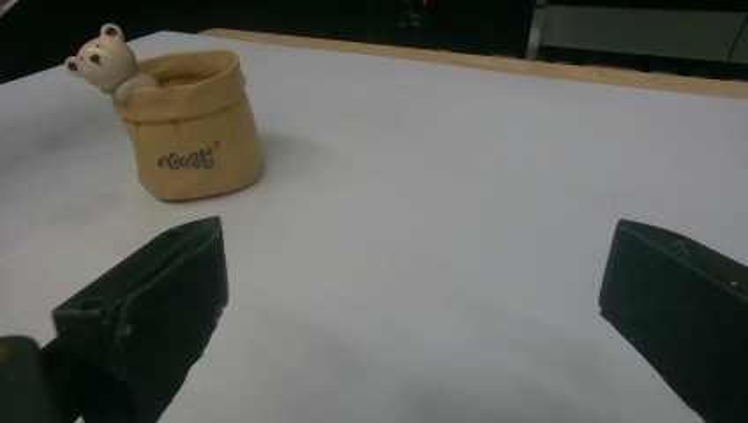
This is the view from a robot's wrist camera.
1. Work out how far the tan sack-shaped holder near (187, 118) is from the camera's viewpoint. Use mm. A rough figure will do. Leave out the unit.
220
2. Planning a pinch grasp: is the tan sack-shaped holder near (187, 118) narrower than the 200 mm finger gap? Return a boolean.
True
